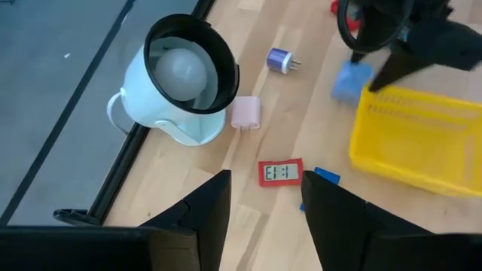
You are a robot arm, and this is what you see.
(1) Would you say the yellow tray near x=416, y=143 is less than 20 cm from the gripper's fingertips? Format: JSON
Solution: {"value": false}
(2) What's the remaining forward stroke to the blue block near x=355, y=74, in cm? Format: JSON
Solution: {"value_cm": 27.5}
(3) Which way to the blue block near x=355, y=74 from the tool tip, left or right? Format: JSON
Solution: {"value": "right"}
